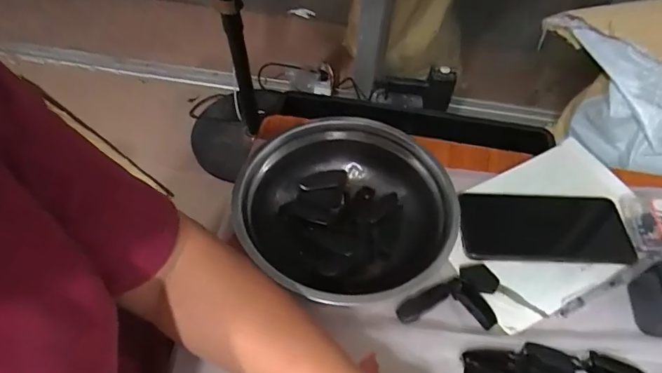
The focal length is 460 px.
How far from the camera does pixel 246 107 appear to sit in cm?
128.3

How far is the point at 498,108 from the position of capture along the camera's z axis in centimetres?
129.6

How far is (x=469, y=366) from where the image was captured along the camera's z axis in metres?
0.369

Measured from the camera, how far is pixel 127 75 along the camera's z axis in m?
1.407

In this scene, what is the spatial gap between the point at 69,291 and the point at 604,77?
1.114m

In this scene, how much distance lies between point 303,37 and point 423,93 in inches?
26.39

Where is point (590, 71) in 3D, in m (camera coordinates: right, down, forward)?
(0.712, -0.315, 1.252)

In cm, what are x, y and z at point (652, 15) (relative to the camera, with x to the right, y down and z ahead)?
(64.7, -34.5, 91.6)

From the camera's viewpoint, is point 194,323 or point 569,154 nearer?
point 194,323

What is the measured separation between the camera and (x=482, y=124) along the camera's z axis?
0.963 metres

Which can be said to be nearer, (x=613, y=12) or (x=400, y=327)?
(x=400, y=327)

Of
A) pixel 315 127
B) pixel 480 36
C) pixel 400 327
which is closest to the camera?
pixel 400 327

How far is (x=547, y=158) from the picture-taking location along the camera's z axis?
511 mm

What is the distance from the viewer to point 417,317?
0.409 m

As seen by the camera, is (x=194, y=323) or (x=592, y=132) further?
(x=592, y=132)

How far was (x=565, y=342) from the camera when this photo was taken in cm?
39.8

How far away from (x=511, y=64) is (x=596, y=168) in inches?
36.71

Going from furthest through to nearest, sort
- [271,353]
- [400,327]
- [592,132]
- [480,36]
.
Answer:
[480,36] → [592,132] → [400,327] → [271,353]

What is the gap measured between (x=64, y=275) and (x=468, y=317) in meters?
0.329

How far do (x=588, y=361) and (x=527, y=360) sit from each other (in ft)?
0.189

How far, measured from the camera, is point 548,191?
491 millimetres

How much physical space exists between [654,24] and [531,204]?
710 millimetres

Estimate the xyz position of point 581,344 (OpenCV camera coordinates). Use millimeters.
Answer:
(218, 138, 398)
